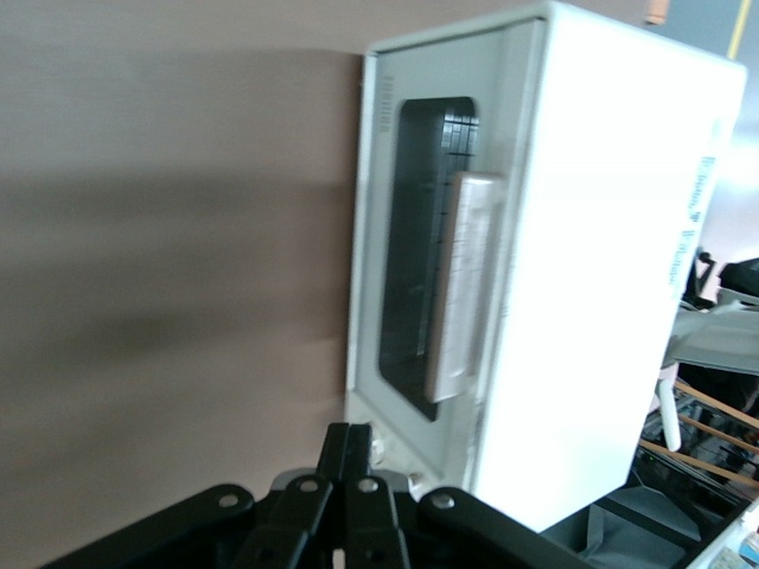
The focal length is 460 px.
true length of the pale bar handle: 13.2 cm.
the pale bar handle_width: 2.5 cm.
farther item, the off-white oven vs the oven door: The oven door.
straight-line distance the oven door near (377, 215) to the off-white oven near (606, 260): 17.2 cm.
